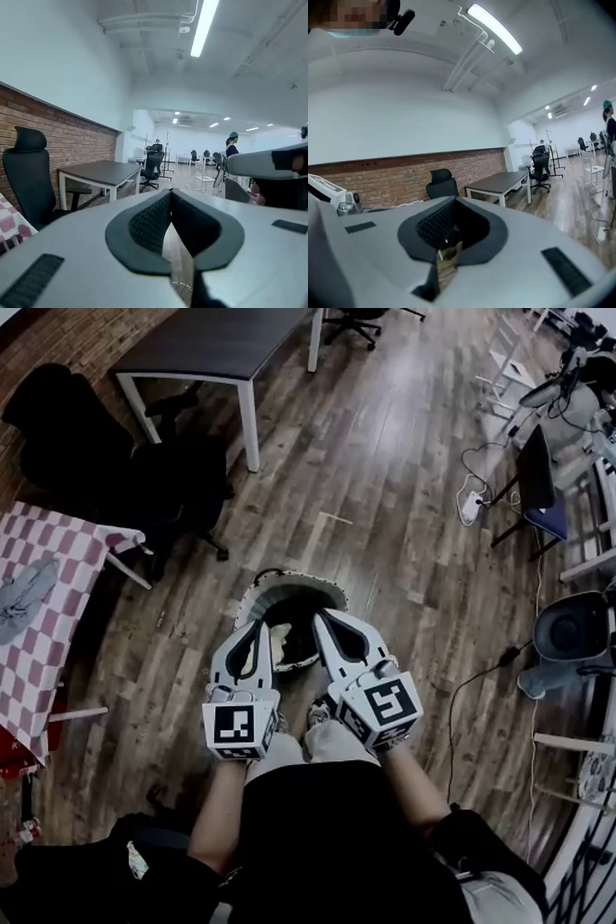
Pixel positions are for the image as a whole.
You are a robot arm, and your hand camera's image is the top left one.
The distance from the camera to the point at [177, 46] is 1.61 meters.
Comparing the point at [258, 172] with the point at [234, 171], the object at greater depth is the point at [234, 171].
The point at [252, 62] lies at roughly 1.54 meters from the camera.
